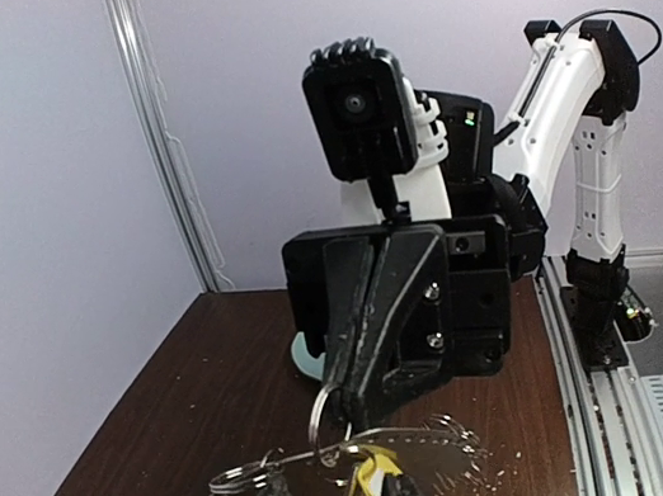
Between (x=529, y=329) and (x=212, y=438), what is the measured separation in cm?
50.1

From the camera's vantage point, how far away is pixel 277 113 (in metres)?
0.757

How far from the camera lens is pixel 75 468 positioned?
0.519 m

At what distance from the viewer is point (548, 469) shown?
39.1 cm

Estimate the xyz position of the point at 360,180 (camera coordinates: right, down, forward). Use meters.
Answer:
(0.012, -0.029, 0.182)

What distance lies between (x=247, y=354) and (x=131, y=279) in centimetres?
26.2

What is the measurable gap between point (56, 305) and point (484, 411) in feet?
2.092

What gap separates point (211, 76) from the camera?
2.458 ft

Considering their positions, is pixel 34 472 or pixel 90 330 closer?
pixel 34 472

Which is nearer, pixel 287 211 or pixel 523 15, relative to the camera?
pixel 523 15

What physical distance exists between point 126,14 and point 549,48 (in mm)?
764

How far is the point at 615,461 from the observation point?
369 mm

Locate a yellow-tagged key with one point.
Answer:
(357, 492)

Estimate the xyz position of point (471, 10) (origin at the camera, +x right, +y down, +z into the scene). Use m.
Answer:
(0.223, -0.384, 0.591)

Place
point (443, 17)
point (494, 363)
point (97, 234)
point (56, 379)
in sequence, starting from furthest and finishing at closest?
point (97, 234) → point (443, 17) → point (56, 379) → point (494, 363)

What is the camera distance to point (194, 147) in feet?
2.731

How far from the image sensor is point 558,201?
724 mm

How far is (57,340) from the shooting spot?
1.825 ft
